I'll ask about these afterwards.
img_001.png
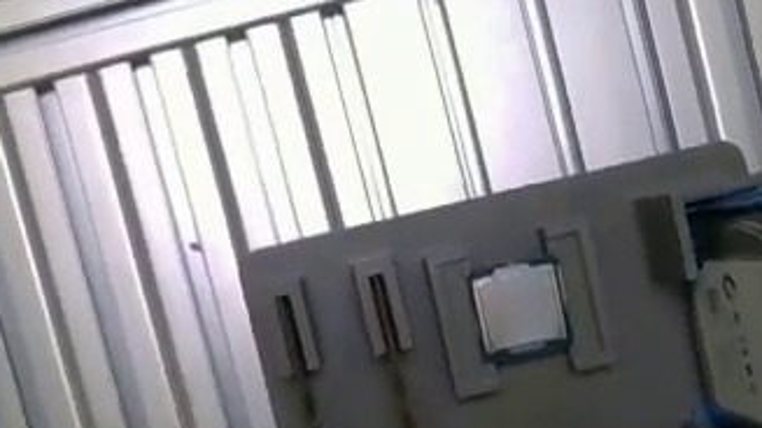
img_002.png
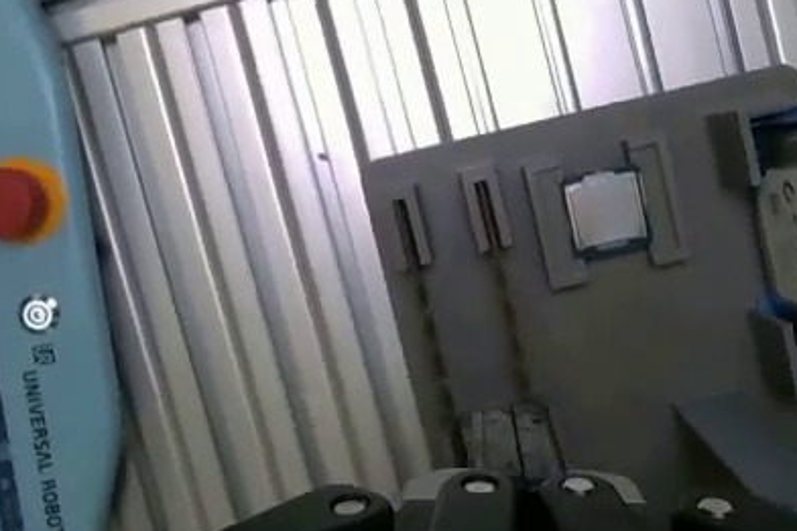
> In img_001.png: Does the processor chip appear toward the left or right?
right
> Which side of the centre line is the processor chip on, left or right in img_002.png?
right
